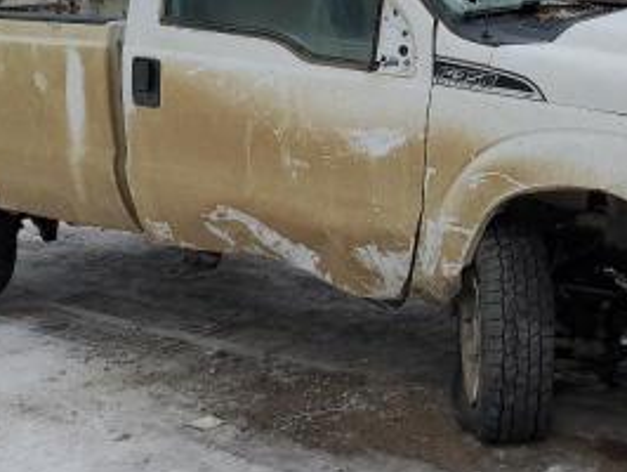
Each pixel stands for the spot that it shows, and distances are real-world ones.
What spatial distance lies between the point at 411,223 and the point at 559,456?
94 centimetres

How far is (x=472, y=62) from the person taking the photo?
392 centimetres

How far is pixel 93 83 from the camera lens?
515 centimetres

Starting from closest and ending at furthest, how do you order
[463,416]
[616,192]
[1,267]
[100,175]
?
[616,192] < [463,416] < [100,175] < [1,267]

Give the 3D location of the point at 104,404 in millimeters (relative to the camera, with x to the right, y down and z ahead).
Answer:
(-806, 656, 4909)

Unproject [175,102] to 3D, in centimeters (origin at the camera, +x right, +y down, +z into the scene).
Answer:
(-53, -52, 481)

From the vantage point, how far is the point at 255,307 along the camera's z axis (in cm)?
604

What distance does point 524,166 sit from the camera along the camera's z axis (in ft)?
12.4

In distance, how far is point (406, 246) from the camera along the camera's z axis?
4204mm

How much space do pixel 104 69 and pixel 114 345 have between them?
1295mm

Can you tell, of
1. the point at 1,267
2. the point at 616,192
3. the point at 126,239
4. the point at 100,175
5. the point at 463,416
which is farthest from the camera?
the point at 126,239

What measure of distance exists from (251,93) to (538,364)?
4.85 ft

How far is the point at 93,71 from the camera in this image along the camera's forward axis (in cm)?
514

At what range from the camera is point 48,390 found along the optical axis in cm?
510

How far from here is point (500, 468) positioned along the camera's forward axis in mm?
4049

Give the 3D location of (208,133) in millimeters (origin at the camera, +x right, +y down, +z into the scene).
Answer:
(-398, -395, 4724)

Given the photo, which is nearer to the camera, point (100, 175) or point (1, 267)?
point (100, 175)

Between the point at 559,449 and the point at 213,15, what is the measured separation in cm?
211

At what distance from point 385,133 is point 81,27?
5.43 feet

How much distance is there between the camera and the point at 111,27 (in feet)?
16.6

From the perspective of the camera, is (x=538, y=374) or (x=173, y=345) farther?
(x=173, y=345)

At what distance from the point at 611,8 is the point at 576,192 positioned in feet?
2.69

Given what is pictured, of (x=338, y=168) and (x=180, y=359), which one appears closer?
(x=338, y=168)
